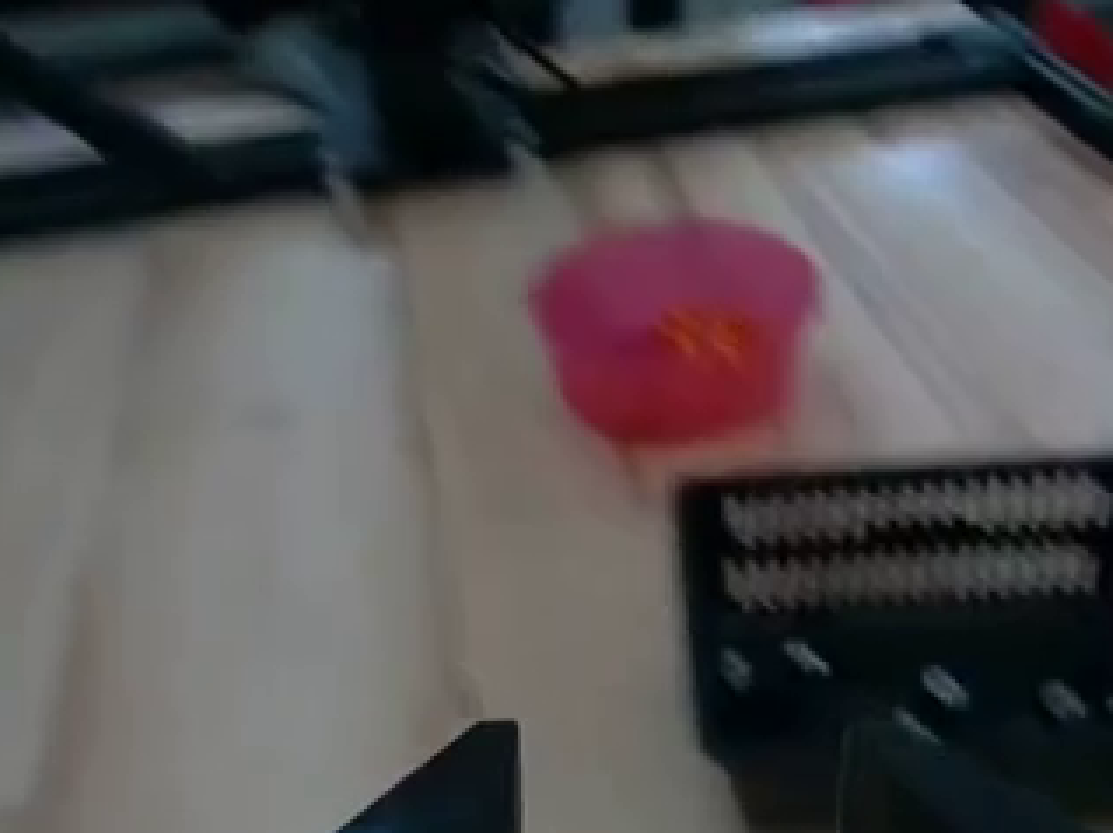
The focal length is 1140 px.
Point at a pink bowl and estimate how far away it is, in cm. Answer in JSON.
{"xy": [677, 302], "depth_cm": 49.8}
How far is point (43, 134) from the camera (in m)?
0.71
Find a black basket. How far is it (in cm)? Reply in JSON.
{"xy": [1013, 603], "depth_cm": 36.9}
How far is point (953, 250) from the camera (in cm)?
55.4
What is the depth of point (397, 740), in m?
0.36
